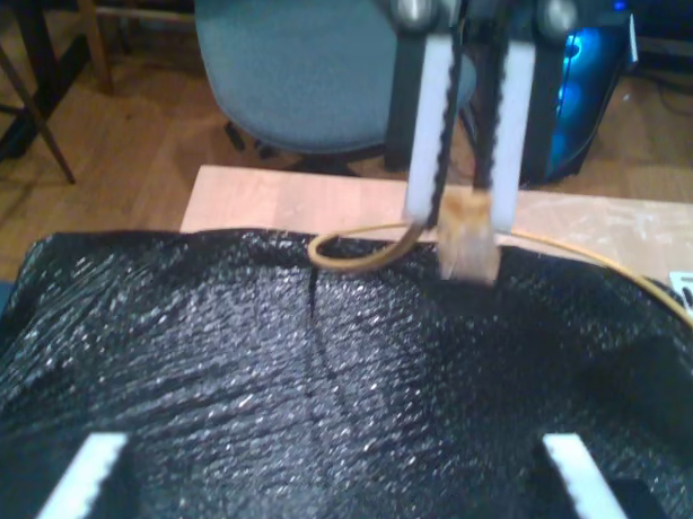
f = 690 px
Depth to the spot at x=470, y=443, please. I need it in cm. The depth is 44.2 cm.
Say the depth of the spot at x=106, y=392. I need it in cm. I'd estimate 45.0 cm.
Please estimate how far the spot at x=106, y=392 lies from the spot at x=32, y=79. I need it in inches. Roughly 80.3 in.
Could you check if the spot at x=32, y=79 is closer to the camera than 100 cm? No
